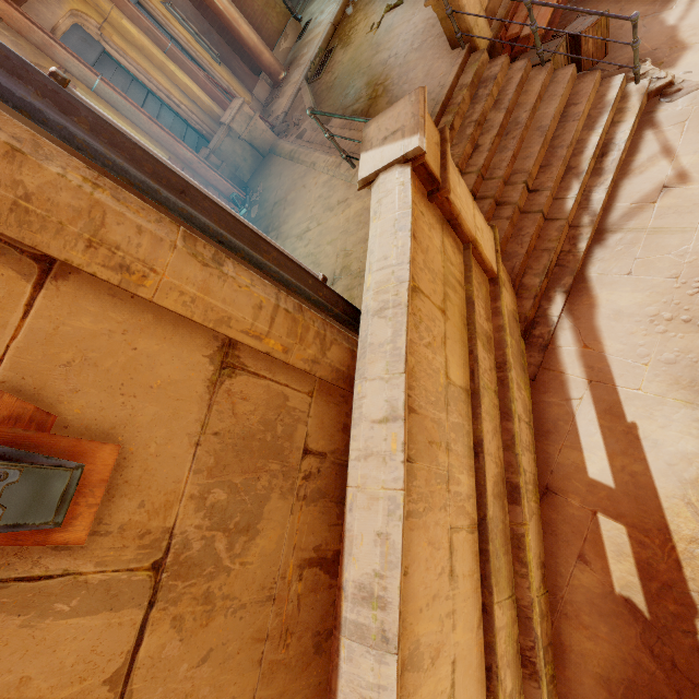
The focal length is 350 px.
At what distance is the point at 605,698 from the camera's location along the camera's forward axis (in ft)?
9.51

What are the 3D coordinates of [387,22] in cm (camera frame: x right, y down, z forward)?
(85, -739, 789)

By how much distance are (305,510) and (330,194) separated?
4.70 metres

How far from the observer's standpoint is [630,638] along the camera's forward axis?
2.97m

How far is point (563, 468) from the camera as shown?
3.85m

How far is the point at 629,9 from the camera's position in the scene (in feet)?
20.8

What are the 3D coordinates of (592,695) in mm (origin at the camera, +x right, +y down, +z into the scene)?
(2049, 2915, 2947)

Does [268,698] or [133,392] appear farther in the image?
[268,698]

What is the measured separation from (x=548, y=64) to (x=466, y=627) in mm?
7278

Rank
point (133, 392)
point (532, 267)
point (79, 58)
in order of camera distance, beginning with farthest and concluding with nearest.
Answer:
1. point (79, 58)
2. point (532, 267)
3. point (133, 392)

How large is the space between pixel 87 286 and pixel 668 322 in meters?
5.27

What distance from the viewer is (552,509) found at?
12.2 ft

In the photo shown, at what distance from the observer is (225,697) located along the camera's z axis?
1.47m

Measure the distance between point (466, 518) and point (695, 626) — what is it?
7.63 ft

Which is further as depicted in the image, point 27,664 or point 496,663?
point 496,663

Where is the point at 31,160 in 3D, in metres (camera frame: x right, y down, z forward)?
(-0.98, -0.58, 1.07)

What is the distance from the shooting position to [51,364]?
1144mm

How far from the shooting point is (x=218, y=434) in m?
1.57

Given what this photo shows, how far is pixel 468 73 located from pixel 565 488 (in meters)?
6.25

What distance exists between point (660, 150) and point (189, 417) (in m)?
6.67

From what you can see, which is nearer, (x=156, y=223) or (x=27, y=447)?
(x=27, y=447)

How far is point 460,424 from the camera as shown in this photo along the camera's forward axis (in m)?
2.50

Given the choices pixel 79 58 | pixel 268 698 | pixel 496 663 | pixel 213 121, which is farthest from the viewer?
pixel 213 121
